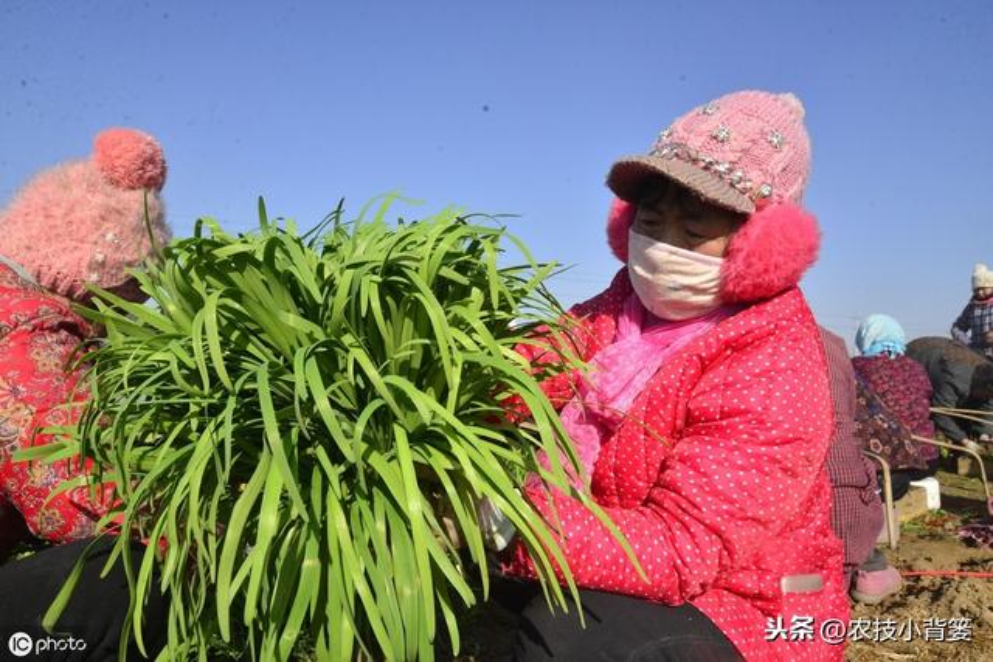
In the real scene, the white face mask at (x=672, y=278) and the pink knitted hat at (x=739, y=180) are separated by 14 centimetres, point to point.
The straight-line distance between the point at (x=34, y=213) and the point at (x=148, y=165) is 17 centimetres.
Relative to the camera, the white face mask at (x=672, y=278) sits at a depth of 141 centimetres.
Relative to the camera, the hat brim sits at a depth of 137 centimetres.
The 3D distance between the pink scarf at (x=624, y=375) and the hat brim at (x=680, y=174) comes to 25 centimetres.
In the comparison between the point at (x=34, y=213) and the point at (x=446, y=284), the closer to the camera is the point at (x=446, y=284).
